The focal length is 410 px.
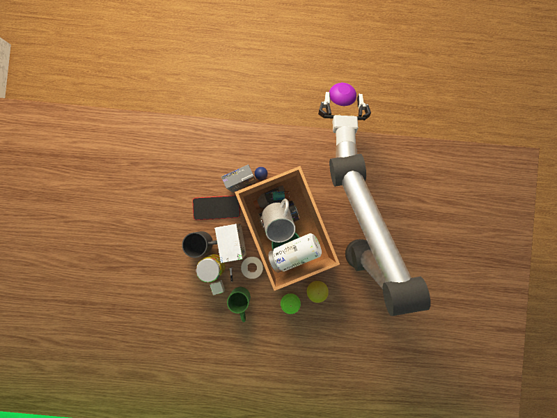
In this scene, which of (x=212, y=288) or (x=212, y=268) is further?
(x=212, y=288)

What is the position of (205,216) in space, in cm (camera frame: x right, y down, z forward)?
(-23.6, 2.4, 132.4)

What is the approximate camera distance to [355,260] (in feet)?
3.950

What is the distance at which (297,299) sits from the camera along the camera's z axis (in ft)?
4.203

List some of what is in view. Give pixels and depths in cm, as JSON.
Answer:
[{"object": "ball", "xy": [260, 173], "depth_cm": 129.4}, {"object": "cube", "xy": [217, 287], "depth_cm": 129.2}, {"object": "battery", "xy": [280, 195], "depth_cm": 124.9}, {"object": "mug", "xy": [198, 244], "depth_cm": 132.6}]

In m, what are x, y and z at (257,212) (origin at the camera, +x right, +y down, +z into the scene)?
(-0.069, 0.012, 1.331)

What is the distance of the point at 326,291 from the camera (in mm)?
1275

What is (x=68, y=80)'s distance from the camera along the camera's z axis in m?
2.004

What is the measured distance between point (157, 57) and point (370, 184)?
4.244ft

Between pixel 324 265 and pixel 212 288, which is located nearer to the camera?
pixel 324 265

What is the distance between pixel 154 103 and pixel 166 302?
108.7cm

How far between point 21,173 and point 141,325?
627 millimetres

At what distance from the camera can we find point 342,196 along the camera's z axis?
4.386 feet

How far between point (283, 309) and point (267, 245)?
0.207 metres

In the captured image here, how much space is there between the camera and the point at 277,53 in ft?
6.610

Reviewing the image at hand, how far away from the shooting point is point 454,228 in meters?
1.337

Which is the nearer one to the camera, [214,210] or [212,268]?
[212,268]

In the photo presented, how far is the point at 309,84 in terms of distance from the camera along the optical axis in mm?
2012
